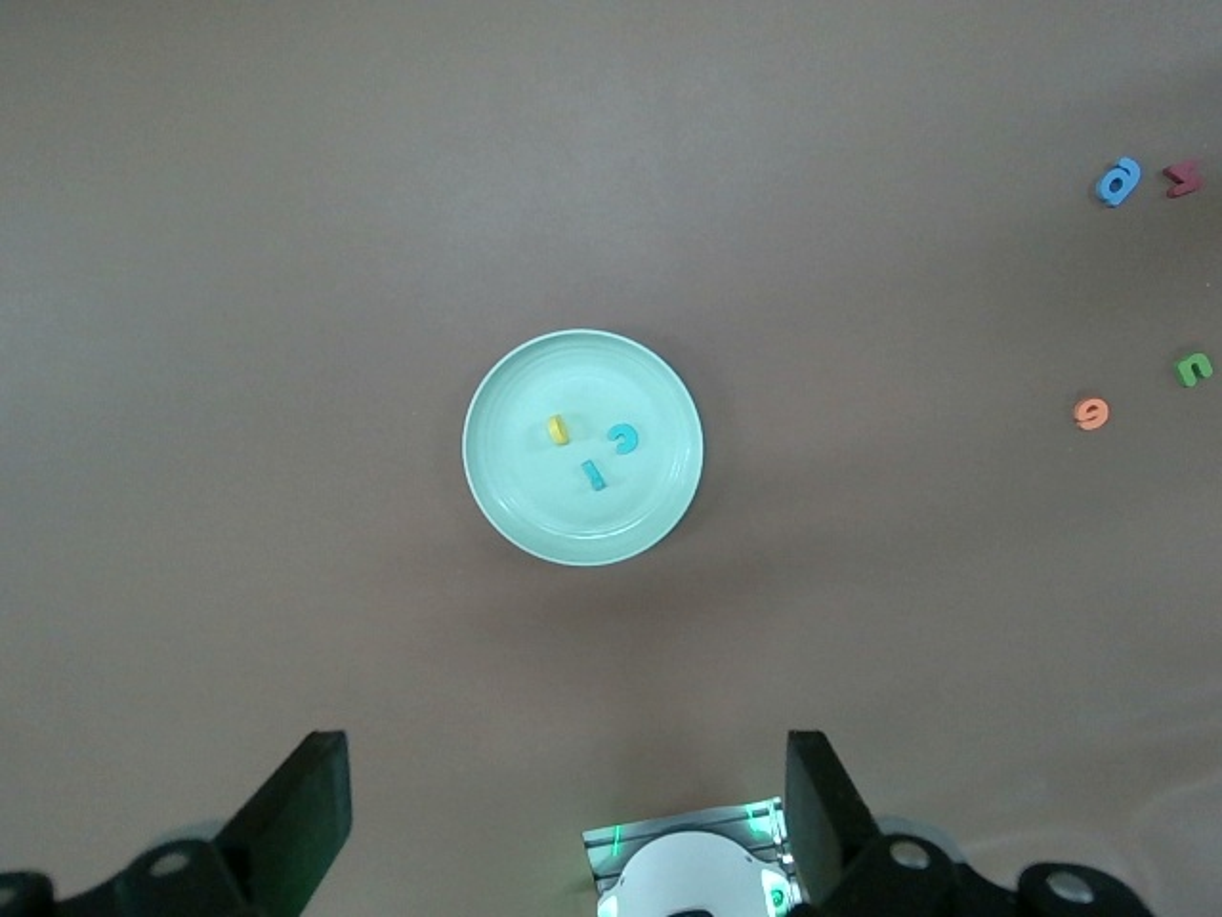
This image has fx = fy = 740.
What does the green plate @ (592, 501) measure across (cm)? 20 cm.
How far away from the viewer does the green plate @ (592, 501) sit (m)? 0.64 m.
